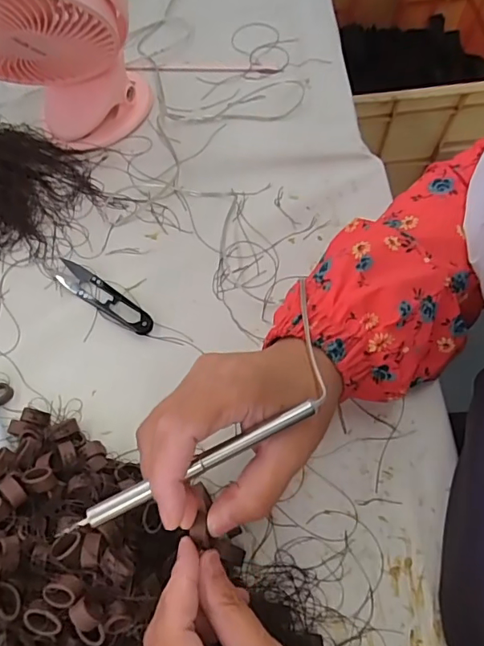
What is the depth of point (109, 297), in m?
0.401
